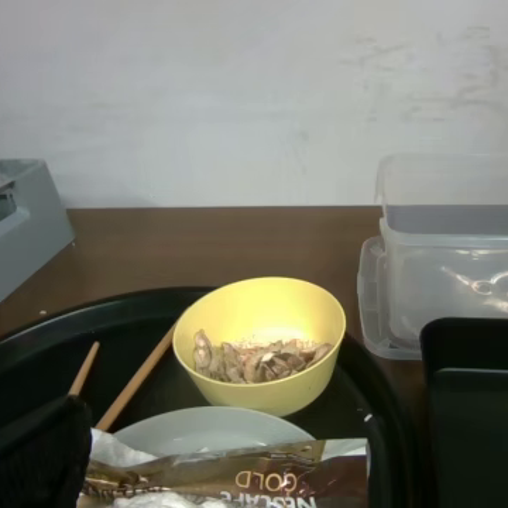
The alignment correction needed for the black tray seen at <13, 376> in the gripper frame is 0.235 m to the left and 0.170 m down.
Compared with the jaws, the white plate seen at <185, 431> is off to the left.
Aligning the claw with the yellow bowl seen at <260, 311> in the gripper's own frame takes 0.038 m to the left and 0.124 m down.
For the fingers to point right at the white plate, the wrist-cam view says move down.
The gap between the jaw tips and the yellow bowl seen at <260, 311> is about 0.276 m.
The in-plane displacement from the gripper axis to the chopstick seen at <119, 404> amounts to 0.131 m to the left and 0.158 m down.
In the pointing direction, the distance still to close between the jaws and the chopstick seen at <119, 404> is 0.174 m.
